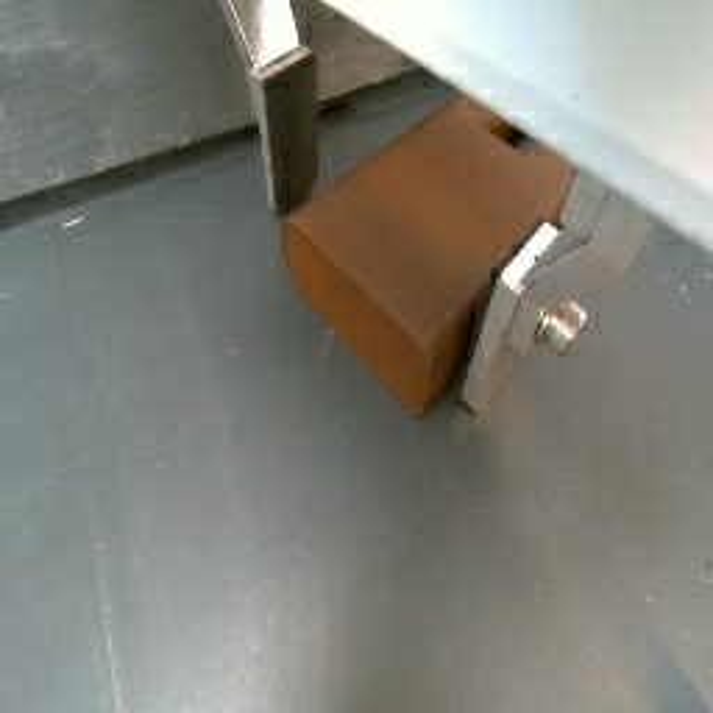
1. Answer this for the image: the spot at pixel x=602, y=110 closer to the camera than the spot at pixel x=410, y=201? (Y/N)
Y
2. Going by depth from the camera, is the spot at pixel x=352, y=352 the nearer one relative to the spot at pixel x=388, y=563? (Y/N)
N
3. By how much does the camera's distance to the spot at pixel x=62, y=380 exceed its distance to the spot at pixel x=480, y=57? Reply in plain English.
It's 0.060 m deeper.
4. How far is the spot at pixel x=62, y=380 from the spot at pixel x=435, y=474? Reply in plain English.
The distance is about 0.114 m.
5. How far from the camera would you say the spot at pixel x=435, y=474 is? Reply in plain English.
I'd estimate 0.119 m.
